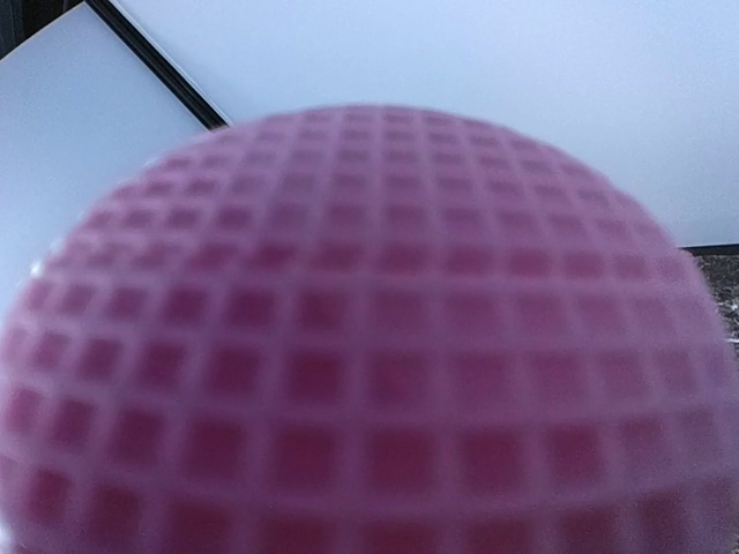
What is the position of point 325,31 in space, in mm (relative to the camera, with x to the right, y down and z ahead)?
(-48, -347, 483)

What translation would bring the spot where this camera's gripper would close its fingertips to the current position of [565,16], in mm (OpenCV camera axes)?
(216, -326, 220)

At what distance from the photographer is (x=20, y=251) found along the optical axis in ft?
1.72

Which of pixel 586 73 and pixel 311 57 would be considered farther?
pixel 311 57

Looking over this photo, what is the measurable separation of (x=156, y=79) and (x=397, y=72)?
542 mm

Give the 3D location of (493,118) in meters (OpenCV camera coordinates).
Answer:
(0.177, -0.210, 0.472)

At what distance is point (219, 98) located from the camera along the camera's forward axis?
0.72 m

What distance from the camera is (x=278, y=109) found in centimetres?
66.5

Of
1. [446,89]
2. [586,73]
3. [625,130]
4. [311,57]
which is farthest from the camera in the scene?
[311,57]

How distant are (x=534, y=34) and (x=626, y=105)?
134 mm

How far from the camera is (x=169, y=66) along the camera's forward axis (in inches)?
27.06

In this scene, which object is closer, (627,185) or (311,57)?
(627,185)

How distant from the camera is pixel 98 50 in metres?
0.60

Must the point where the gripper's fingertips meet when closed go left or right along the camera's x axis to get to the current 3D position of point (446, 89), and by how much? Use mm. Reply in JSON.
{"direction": "right", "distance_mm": 115}

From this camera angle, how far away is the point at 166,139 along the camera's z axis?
0.71m

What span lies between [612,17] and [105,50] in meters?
0.88

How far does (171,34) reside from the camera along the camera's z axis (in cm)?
61.2

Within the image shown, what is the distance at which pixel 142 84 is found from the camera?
67.3 centimetres

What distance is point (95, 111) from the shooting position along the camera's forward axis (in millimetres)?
612

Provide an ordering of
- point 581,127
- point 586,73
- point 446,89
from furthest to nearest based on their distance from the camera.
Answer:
point 446,89 → point 581,127 → point 586,73

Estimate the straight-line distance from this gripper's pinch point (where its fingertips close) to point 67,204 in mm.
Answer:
752

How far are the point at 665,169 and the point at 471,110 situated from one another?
10.54 inches

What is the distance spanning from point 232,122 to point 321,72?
30.2 centimetres

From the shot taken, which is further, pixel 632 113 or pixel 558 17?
pixel 632 113

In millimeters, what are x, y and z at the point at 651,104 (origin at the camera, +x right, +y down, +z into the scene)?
(328, -194, 329)

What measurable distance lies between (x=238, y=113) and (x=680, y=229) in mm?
802
